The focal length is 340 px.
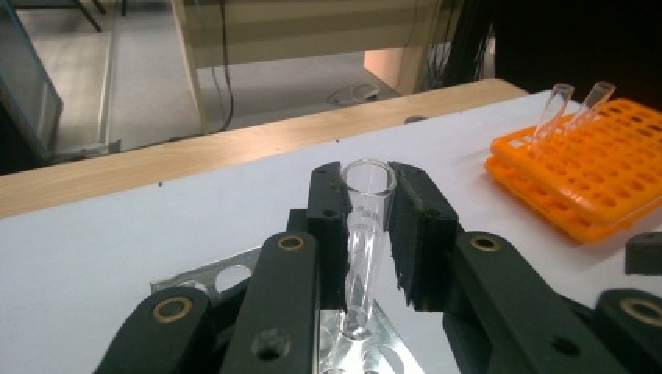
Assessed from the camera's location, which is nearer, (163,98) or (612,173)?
(612,173)

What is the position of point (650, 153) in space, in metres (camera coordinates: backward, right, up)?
(-0.337, 0.320, 0.034)

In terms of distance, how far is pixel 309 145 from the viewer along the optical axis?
1.429ft

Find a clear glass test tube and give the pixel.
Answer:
(363, 234)

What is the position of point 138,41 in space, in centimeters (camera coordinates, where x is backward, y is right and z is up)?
(-254.8, -145.9, 110.8)

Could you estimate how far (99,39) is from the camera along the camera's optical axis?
251.7 centimetres

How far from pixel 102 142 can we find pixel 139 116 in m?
0.265

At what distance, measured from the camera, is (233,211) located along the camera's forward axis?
0.313 metres

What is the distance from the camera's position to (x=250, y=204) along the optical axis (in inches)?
12.64

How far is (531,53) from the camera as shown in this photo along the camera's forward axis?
3.999 feet

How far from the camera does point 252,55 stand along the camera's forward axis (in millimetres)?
1415

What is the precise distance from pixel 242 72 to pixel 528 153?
2.172m

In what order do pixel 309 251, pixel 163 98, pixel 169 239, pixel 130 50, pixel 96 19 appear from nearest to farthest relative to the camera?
pixel 309 251 → pixel 169 239 → pixel 163 98 → pixel 130 50 → pixel 96 19

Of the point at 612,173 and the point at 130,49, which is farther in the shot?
the point at 130,49

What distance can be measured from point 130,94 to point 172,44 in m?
0.849

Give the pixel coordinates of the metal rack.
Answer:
[222, 276]

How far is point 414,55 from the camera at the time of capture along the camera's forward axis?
1773 millimetres

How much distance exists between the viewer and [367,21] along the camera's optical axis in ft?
5.003

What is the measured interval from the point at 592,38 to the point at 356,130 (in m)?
0.986
